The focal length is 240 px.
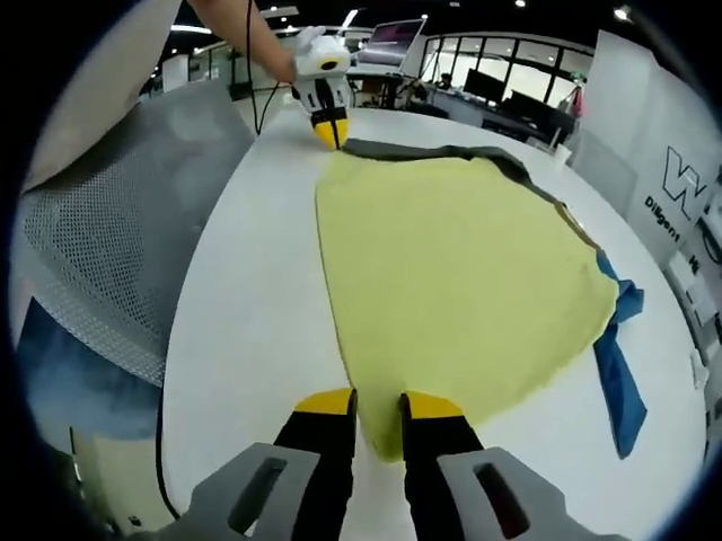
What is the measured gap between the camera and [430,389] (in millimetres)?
124

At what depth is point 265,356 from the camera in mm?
126

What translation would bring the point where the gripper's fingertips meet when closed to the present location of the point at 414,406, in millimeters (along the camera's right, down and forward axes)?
(6, -2, -35)

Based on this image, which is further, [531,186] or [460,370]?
[531,186]

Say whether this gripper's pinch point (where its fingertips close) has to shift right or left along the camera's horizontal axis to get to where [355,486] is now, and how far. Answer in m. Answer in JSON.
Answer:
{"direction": "left", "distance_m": 0.021}

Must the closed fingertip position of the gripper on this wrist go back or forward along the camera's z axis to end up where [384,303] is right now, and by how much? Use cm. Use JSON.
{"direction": "forward", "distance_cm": 2.9}

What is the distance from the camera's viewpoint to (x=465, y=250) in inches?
7.92

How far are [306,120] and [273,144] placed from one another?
0.603 ft

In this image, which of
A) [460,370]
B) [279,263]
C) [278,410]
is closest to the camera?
[278,410]

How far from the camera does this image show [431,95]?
7.090 feet

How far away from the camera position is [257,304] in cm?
14.7

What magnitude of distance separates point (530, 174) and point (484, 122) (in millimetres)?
1854

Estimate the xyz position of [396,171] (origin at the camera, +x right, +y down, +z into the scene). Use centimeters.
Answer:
(2.8, -14.3, 28.4)

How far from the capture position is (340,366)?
0.129m

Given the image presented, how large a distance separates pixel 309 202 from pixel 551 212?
0.356 metres

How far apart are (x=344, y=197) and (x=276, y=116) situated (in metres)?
0.475

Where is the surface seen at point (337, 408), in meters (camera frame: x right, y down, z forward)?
(-0.015, 0.050, 0.085)

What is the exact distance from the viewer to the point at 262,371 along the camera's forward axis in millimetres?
120

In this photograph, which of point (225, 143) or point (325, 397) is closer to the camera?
point (325, 397)

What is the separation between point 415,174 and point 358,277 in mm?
193

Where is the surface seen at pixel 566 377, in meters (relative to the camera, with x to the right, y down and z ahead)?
(0.153, 0.075, 0.134)

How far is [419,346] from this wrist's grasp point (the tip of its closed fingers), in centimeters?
2.6

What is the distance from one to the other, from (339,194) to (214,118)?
10.26 inches

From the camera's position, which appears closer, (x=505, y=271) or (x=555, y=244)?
(x=505, y=271)

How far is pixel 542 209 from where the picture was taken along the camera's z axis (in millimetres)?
296

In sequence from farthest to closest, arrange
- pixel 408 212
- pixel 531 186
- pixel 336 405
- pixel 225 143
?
pixel 531 186 → pixel 225 143 → pixel 408 212 → pixel 336 405

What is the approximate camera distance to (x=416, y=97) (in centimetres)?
339.7
